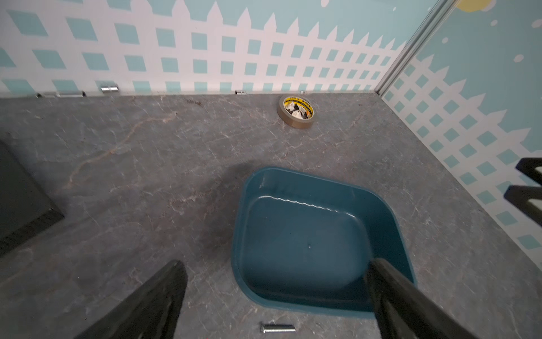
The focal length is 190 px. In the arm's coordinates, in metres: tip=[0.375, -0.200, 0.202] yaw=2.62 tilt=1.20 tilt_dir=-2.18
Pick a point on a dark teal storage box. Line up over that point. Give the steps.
Dark teal storage box: pixel (313, 225)
Where the gripper would land: (238, 312)
Error right in the picture ≈ 0.110 m
Error up in the picture ≈ 0.113 m
Picture right, in the arm's axes = (cos(yaw), sin(yaw)) = (cos(2.62), sin(2.62)) = (-0.867, 0.498)
Picture up, in the arm's axes = (-sin(yaw), cos(yaw)) = (-0.498, -0.867)
Move = error right × picture right + error up × picture up = 0.110 × (-0.867, 0.498) + 0.113 × (-0.498, -0.867) = (-0.152, -0.043) m
Target = tip + move = (0.375, -0.200) + (-0.152, -0.043) = (0.223, -0.243) m
Distance to move = √((-0.152)² + (-0.043)²) = 0.158 m
Lined up to begin with (within 0.02 m)? 0.158 ≥ 0.02, so no
